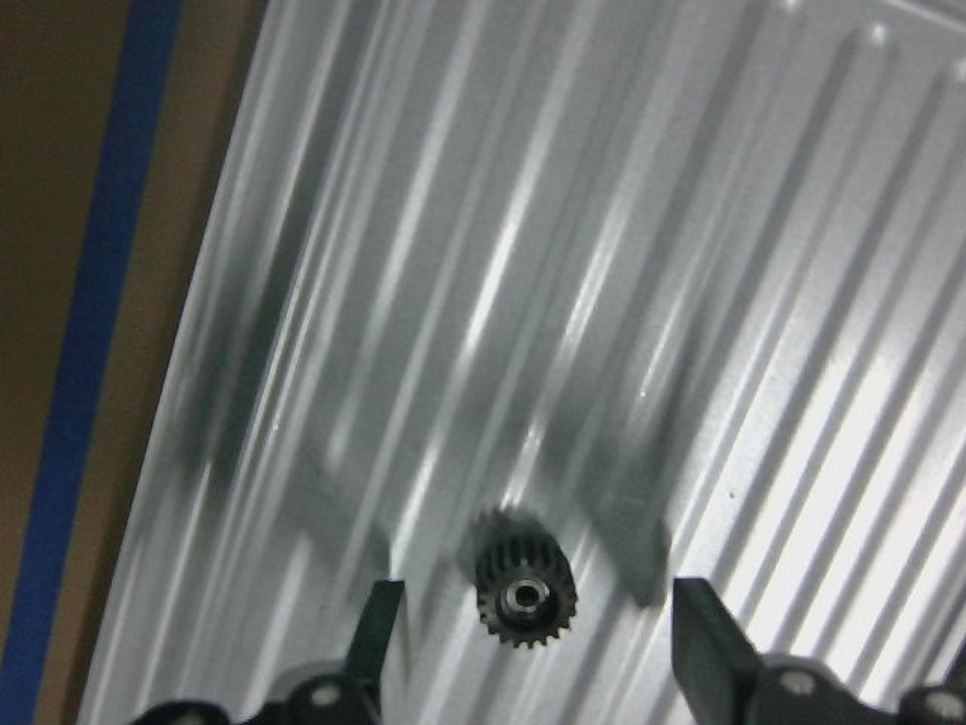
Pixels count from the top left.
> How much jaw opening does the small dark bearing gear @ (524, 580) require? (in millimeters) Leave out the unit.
20
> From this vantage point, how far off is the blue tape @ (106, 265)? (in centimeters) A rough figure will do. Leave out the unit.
15
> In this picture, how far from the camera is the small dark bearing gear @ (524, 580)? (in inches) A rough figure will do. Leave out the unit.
6
